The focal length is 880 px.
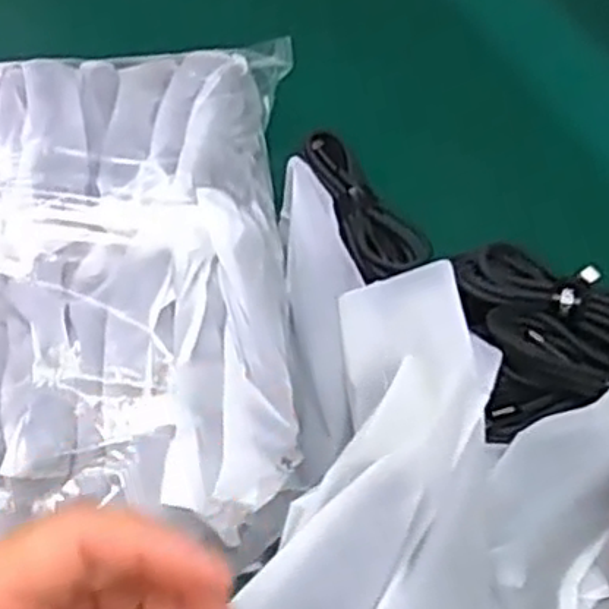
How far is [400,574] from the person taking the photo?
0.306 meters

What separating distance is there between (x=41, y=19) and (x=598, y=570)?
0.554 metres

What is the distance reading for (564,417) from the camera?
0.396 m

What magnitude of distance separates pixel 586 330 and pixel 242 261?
0.529 feet

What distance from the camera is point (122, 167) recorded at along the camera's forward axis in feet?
1.313

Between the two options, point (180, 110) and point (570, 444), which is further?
point (180, 110)

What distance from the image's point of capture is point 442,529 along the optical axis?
1.027ft

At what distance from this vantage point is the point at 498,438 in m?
0.402

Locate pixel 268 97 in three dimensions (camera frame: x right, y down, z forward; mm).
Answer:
(-22, -118, 517)

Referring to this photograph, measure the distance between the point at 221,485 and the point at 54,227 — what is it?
0.140 meters

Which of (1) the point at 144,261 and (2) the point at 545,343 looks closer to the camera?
(1) the point at 144,261

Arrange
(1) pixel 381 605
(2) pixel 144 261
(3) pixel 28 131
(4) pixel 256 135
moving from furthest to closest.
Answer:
1. (4) pixel 256 135
2. (3) pixel 28 131
3. (2) pixel 144 261
4. (1) pixel 381 605

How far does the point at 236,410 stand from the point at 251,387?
0.014 metres

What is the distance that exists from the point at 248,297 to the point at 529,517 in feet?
0.471

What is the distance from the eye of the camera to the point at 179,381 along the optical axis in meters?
0.335

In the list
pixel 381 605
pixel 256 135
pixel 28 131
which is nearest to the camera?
pixel 381 605

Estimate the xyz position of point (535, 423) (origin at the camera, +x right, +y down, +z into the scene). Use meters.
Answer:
(0.098, 0.053, 0.399)

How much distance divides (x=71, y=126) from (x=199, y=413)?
0.167 metres

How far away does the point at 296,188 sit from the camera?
1.394 ft

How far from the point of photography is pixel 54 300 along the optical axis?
361 mm

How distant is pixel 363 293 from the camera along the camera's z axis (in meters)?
0.390

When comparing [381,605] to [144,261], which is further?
[144,261]

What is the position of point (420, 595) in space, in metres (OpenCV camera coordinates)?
(0.039, 0.101, 0.309)
